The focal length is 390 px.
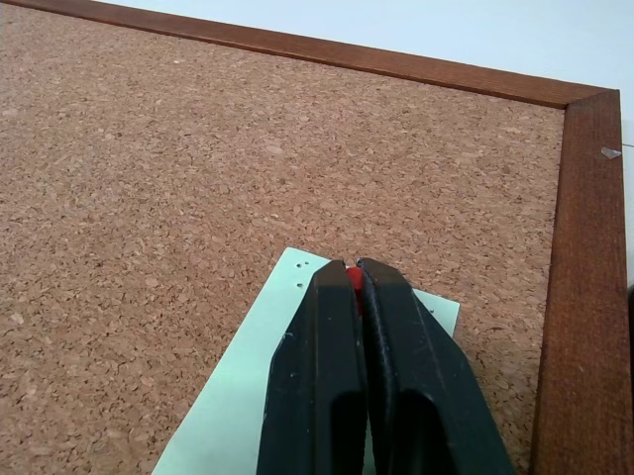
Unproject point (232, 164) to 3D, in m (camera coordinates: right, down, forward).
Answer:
(-0.029, -0.026, 0.137)

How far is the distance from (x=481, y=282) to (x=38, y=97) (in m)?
0.20

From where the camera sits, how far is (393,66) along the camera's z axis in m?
0.17

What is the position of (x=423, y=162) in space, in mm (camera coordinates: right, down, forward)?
(38, -26, 134)

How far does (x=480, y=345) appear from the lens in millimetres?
94

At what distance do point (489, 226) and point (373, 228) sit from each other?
3.5 centimetres

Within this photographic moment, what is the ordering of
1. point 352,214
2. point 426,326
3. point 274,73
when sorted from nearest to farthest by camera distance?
1. point 426,326
2. point 352,214
3. point 274,73

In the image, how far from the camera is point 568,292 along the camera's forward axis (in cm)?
9.9

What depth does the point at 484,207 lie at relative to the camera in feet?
0.40

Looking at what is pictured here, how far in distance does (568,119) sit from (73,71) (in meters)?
0.22

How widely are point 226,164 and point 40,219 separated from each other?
6.3cm

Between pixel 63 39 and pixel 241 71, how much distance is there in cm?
11.0

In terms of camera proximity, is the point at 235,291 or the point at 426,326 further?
the point at 235,291

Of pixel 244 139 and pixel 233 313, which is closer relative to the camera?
pixel 233 313

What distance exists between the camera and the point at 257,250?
0.373 ft

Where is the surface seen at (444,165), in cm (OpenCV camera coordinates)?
(4.5, -2.5, 13.2)

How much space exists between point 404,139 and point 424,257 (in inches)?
2.09

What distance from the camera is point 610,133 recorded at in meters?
0.14

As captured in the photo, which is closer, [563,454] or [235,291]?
[563,454]

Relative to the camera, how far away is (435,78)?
0.535 ft

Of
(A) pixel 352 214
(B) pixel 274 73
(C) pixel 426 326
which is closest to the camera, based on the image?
(C) pixel 426 326

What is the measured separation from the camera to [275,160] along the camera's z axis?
0.14 meters

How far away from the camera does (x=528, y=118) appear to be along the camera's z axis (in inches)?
5.79
